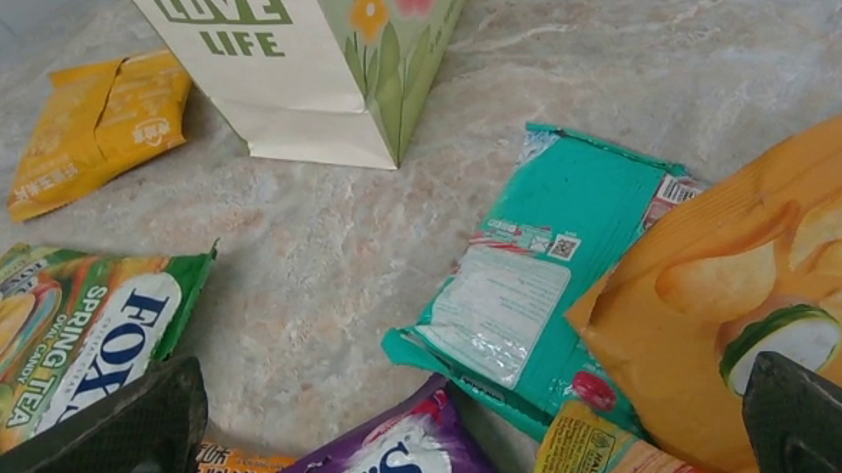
[request] From the camera's view, the space between the purple packet at [406, 466] and the teal packet at [581, 194] lies on which side of the teal packet at [581, 194], right or left?
[reply] left
[request] Suppose the purple packet at [406, 466] gets carried past the teal packet at [581, 194] to its far side. Would it go right or left across the image?
[reply] right
